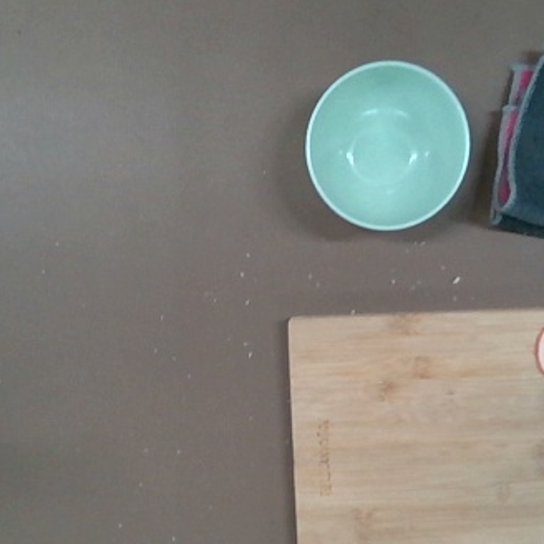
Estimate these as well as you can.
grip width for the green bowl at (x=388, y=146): 12.0 cm
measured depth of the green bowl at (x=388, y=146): 50.7 cm
